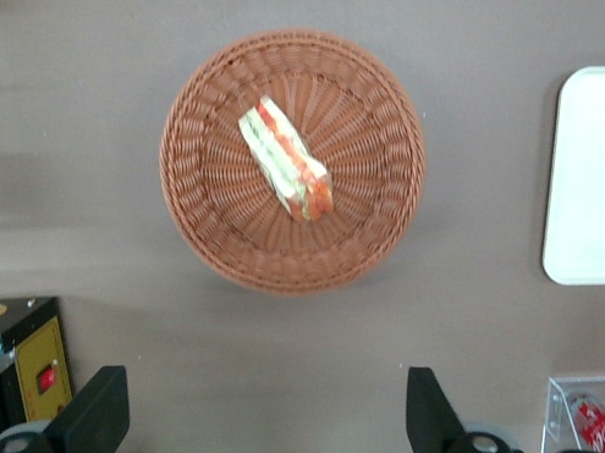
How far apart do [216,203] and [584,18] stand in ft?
1.58

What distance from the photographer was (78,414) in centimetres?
11.9

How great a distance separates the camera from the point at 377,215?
0.57 metres

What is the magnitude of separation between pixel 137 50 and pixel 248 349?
398mm

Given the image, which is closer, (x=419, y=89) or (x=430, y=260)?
(x=419, y=89)

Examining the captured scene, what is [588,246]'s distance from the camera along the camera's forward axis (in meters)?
0.60

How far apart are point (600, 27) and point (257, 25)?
39.9 cm

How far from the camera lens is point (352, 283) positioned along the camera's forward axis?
613mm

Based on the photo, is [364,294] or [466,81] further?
[364,294]

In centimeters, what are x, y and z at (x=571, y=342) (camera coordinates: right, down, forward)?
(36.0, 15.5, 62.9)

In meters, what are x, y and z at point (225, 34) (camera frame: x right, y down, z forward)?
(-0.089, -0.223, 0.547)

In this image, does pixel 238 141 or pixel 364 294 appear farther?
pixel 364 294

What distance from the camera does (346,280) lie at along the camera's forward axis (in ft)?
1.81

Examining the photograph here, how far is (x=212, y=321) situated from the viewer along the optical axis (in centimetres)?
62.6

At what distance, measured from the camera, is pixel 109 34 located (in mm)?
548

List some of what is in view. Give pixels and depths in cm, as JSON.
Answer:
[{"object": "sandwich", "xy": [285, 159], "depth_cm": 46.9}, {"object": "reddish-brown wicker basket", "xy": [194, 216], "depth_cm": 55.4}, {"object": "red button", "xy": [44, 377], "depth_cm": 57.0}]

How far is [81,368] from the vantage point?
2.102 feet

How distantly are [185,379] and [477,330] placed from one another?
1.303ft
